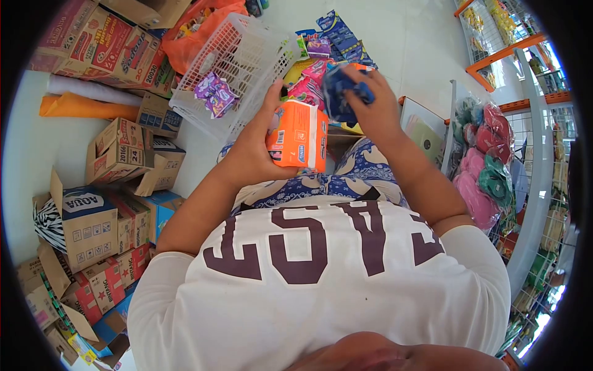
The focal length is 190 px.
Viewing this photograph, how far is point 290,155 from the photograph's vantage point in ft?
0.799

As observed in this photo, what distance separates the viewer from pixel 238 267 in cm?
15.6

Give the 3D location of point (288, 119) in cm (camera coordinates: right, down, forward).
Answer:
(-0.6, -8.5, 23.9)

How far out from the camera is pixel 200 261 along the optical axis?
165 millimetres

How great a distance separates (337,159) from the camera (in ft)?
3.104

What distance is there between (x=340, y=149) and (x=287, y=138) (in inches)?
29.21

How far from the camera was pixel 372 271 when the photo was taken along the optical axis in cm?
14.2

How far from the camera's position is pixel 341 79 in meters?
0.252

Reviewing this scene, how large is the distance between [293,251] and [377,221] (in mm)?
93

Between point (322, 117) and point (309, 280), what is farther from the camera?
point (322, 117)

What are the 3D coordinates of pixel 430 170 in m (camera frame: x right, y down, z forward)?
(0.222, -0.022, 0.248)

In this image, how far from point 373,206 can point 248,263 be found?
0.160m

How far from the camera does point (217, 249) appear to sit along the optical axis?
171 millimetres

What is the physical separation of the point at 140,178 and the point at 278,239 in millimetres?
978

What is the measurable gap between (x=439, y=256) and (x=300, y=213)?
0.165 m

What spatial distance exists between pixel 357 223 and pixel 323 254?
50 mm

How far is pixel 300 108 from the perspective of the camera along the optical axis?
0.244 meters

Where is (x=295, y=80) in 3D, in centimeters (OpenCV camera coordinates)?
(0.6, -43.9, 71.7)

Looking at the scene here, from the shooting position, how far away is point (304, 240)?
16.9cm
